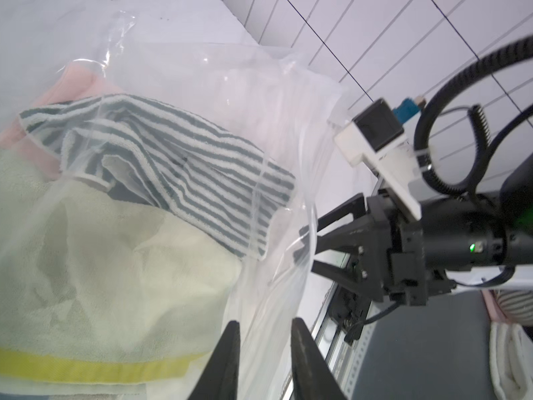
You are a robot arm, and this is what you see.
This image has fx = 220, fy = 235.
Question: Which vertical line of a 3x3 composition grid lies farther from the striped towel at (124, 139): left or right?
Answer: Right.

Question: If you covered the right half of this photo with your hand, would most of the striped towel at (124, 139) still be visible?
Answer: Yes.

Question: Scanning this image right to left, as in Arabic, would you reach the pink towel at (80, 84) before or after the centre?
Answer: After.

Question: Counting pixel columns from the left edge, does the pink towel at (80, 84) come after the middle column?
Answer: No.

